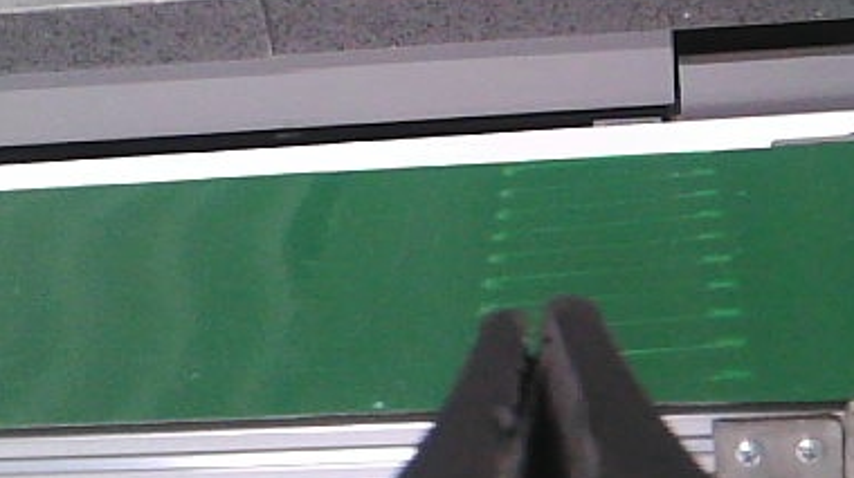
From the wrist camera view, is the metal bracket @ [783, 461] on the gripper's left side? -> nope
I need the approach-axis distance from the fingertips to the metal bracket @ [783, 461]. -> 14.5 cm
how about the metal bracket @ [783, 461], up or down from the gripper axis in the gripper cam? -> down
